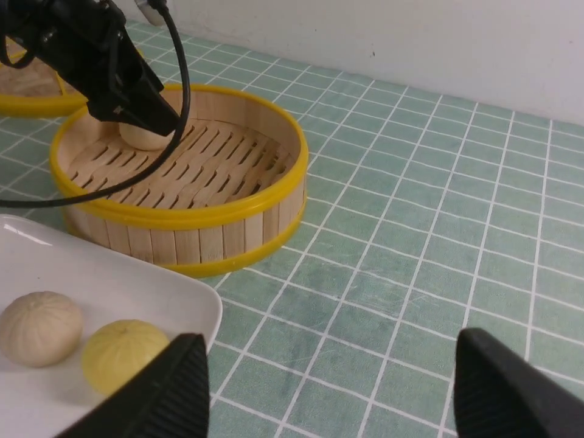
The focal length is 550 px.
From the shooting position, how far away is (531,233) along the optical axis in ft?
1.731

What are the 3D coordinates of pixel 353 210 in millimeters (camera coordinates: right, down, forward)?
(61, -8, 540)

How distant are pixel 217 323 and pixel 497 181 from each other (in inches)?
14.42

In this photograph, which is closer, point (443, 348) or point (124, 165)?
point (443, 348)

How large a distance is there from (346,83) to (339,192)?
259 mm

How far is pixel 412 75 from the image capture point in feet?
2.497

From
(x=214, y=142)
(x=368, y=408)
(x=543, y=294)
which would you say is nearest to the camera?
(x=368, y=408)

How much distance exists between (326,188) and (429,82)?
0.948 feet

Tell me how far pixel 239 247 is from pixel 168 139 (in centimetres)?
15.4

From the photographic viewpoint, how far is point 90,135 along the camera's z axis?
54.0 centimetres

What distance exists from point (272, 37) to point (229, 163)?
13.50 inches

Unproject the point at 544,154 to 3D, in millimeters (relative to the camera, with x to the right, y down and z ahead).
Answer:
(299, -77, 649)

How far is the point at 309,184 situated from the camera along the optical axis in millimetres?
572

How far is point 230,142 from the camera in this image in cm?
57.3

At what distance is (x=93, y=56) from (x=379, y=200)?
0.294 m

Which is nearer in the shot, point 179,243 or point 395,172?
point 179,243

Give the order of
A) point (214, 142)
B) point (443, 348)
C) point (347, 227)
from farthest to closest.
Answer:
point (214, 142) > point (347, 227) > point (443, 348)

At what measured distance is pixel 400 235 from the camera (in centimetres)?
51.5

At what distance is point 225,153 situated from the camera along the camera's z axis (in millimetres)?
554

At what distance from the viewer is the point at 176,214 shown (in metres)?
0.416

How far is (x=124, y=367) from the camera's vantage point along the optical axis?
335mm

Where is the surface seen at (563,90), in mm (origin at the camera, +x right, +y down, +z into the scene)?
(344, -162, 695)
